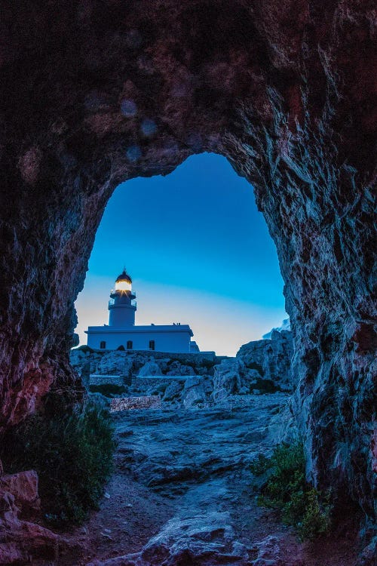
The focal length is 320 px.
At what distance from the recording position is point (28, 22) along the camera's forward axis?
5000mm

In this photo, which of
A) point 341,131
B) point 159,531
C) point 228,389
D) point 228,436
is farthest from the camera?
point 228,389

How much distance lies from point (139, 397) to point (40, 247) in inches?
969

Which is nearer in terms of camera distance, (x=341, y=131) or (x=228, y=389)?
(x=341, y=131)

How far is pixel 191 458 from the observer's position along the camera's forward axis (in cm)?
1023

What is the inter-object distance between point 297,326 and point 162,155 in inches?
264

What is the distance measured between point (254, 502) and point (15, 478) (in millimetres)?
4836

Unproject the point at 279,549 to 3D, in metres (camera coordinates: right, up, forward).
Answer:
(1.40, -4.10, 4.97)

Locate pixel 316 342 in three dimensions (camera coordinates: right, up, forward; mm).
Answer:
(3131, -1450, 7891)

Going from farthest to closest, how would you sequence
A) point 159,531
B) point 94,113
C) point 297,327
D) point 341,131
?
point 297,327 > point 94,113 > point 159,531 > point 341,131

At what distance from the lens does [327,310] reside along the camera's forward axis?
721 centimetres

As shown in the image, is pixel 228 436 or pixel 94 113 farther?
pixel 228 436

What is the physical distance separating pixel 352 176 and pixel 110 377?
1477 inches

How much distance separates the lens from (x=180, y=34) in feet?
20.5

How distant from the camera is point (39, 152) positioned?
6.38 m

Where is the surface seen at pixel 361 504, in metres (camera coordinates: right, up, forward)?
(2.56, -3.27, 4.76)

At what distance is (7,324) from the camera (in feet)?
19.6

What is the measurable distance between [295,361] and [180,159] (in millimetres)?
7592

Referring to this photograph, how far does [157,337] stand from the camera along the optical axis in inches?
2136

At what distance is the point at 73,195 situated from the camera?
25.6 ft

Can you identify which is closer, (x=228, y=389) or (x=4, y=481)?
(x=4, y=481)

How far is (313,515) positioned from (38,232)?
7.12 metres

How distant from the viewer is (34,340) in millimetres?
7211
